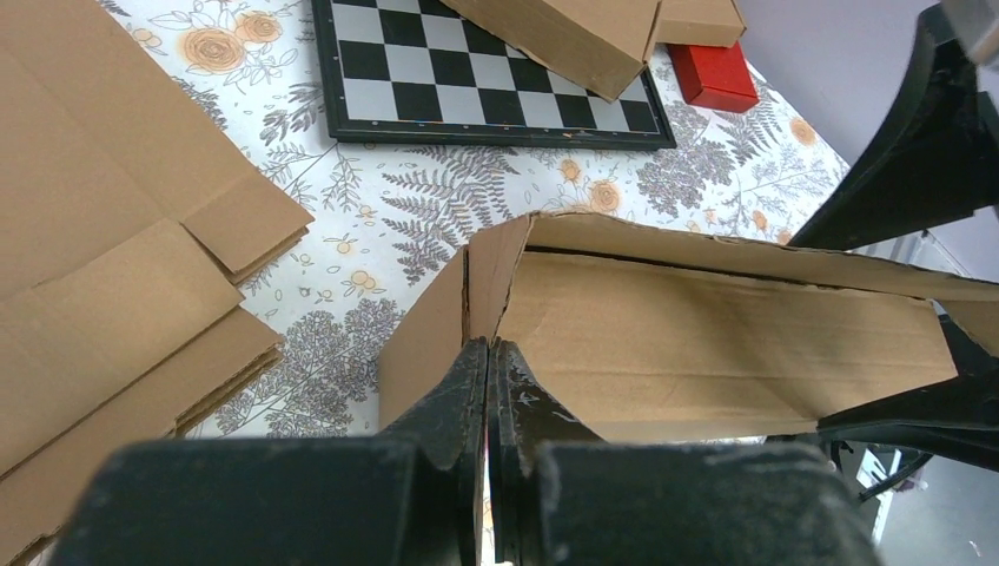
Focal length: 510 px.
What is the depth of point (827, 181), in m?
0.59
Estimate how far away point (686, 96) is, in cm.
54.0
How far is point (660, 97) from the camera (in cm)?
49.3
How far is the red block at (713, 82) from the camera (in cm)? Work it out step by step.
Physical size ≈ 6.8 cm
Edge pixels: (712, 47), (714, 108)
Apparent size = √((714 - 712)² + (108 - 47)²) = 61 px
Distance from the camera = focal length × physical size / apparent size = 510 × 6.8 / 61 = 56.9 cm
